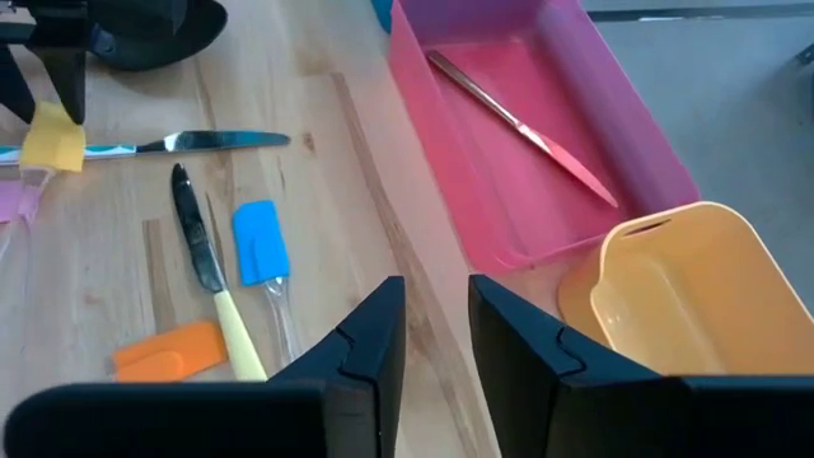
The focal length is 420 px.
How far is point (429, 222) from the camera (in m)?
0.333
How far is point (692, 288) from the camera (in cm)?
34.7
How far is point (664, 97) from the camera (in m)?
1.811
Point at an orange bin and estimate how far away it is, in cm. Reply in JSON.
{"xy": [693, 286], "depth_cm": 34.6}
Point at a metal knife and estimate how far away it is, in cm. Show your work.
Position in the image: (514, 121)
Edges: (429, 53), (614, 198)
Size in pixels = sqrt((614 - 429)**2 + (198 - 53)**2) = 235 px
Actual size ~ 22.2 cm
Distance = focal length * actual size / size in pixels = 420 * 22.2 / 235 = 39.7 cm
